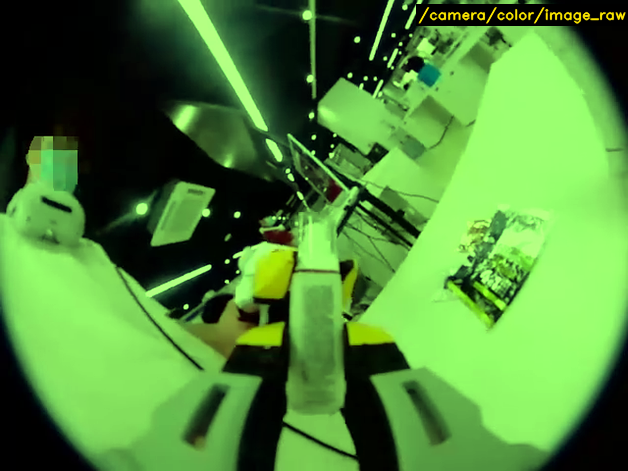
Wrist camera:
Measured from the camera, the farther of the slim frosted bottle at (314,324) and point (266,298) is point (266,298).
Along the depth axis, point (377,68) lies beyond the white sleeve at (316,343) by 4199 mm.
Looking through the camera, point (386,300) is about 408 mm away.
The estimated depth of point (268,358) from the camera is 75 mm.
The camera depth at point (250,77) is 2200 mm.
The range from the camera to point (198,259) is 4265 mm.
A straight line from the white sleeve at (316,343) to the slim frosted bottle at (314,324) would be 11 mm long.
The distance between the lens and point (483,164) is 317 mm.
